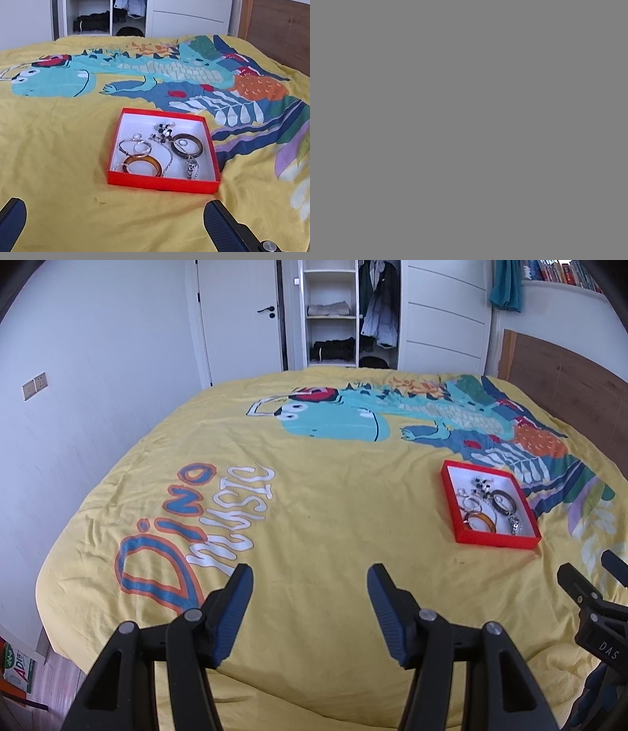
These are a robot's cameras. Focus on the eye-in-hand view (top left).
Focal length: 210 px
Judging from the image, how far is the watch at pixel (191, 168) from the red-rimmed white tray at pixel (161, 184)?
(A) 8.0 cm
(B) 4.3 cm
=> (A) 8.0 cm
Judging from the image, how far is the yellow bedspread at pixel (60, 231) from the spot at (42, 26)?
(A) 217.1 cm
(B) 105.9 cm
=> (A) 217.1 cm
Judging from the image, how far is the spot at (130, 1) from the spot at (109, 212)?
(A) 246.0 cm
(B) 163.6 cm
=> (B) 163.6 cm
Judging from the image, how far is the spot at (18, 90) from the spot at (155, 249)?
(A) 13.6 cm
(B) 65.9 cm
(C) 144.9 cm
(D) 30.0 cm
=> (B) 65.9 cm
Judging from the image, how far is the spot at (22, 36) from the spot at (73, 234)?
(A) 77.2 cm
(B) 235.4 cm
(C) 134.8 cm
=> (B) 235.4 cm
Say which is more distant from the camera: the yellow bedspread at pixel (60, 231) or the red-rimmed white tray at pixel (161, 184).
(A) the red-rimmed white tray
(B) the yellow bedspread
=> (A) the red-rimmed white tray
